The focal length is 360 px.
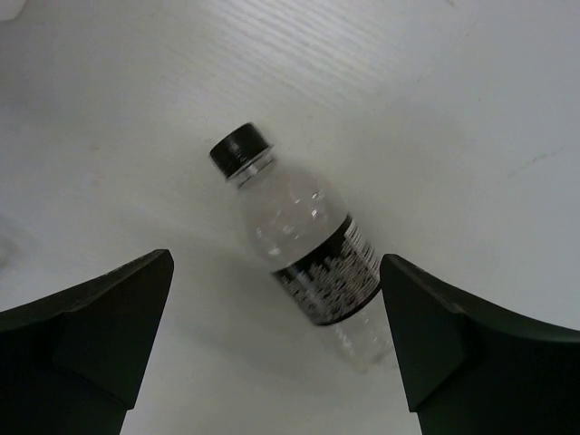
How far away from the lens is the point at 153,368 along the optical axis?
260mm

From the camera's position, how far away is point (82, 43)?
7.89 inches

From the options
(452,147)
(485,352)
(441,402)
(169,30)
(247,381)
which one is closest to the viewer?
(485,352)

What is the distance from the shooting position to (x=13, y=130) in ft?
0.698

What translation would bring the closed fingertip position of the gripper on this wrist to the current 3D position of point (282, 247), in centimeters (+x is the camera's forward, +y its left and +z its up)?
(3.3, -0.2, 0.4)

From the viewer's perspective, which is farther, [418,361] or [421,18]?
[421,18]

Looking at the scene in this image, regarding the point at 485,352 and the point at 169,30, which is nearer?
the point at 485,352

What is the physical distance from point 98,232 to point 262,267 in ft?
0.361

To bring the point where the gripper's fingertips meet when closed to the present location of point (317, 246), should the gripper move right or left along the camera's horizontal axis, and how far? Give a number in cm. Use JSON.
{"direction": "right", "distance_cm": 2.0}

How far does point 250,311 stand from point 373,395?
0.385ft

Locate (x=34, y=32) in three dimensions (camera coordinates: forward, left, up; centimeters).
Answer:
(19.9, 14.4, 10.8)

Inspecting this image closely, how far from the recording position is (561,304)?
251 millimetres

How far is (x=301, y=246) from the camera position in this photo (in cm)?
17.8

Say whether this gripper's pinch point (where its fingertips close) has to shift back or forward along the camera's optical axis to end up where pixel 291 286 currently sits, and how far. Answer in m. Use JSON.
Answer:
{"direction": "forward", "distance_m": 0.038}

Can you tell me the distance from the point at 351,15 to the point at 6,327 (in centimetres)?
20.9

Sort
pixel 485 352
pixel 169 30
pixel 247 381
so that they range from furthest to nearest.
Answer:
pixel 247 381 → pixel 169 30 → pixel 485 352

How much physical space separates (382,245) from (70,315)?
0.191 m

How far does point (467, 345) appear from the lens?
78 millimetres

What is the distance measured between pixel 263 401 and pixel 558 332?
0.790ft

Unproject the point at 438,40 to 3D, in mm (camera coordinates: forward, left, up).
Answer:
(203, -85, 105)

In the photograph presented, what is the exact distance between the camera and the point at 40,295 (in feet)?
0.797

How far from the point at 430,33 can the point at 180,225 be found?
190 mm

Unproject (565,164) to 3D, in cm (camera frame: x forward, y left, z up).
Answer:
(22.4, -17.5, 3.7)

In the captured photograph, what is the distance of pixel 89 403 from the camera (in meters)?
0.091

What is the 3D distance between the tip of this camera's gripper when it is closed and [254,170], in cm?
5.6

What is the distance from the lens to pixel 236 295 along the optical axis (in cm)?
24.5

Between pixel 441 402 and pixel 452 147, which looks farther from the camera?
pixel 452 147
